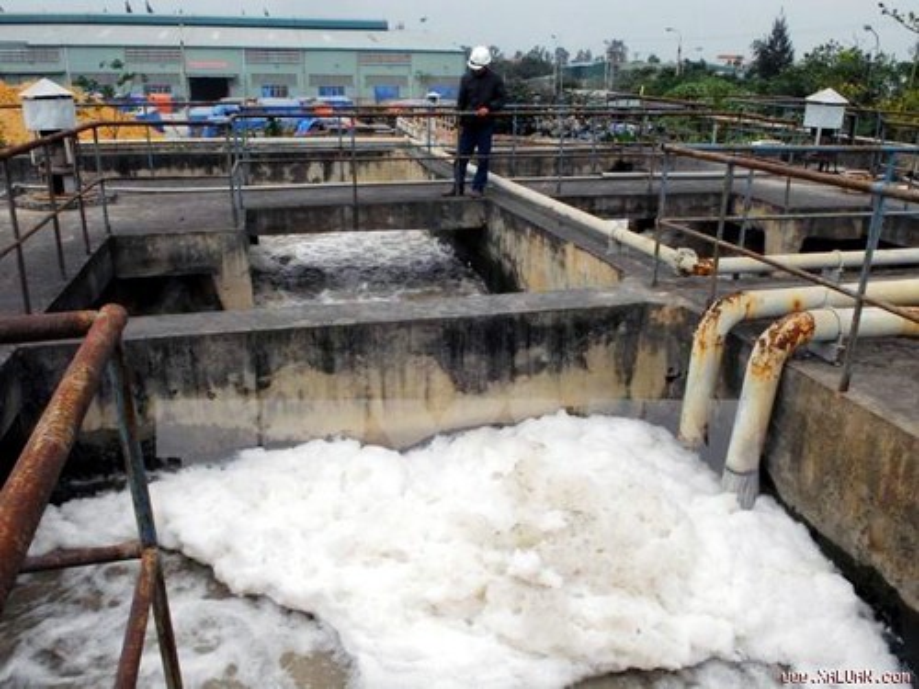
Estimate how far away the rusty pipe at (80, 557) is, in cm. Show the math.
Opposite edges: (23, 563), (141, 549)
Real size: about 28.3 cm
Apparent size = sqrt((141 - 23)^2 + (563 - 549)^2) = 119 px
Focal length: about 770 px
Depth = focal length * real size / apparent size = 770 * 28.3 / 119 = 183.1 cm
